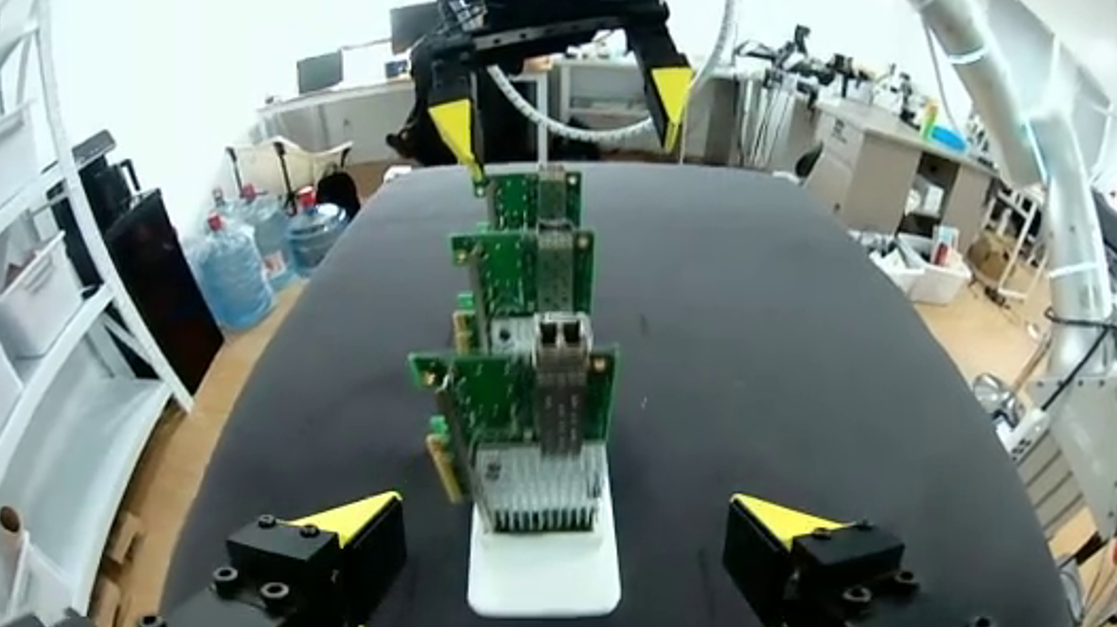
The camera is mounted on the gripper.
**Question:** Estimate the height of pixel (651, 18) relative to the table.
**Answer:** Its height is 9.6 inches.

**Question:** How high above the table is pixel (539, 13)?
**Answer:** Its height is 9.6 inches.

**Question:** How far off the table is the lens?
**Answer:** It's 9.5 inches up.

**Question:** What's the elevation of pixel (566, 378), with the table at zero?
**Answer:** Its height is 5.9 inches.

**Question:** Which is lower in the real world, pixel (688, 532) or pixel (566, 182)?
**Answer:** Pixel (688, 532) is lower.

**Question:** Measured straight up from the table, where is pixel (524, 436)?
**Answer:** It's 4.4 inches up.

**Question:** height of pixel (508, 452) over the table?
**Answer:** It's 4.2 inches up.

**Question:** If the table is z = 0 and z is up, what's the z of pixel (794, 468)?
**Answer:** Its height is 0.0 inches.

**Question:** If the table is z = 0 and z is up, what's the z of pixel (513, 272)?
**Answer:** It's 5.1 inches up.

